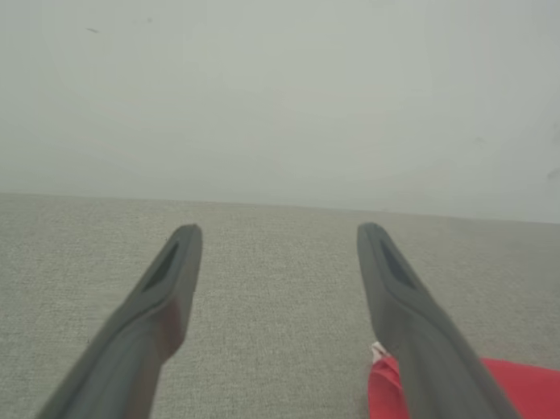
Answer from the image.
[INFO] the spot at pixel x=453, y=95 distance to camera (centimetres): 66
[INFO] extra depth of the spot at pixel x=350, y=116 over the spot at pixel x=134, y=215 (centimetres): 22
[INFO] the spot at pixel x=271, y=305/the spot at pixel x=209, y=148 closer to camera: spot at pixel x=271, y=305
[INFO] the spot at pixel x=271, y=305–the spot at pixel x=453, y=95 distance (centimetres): 53
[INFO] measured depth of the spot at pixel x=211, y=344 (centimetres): 27
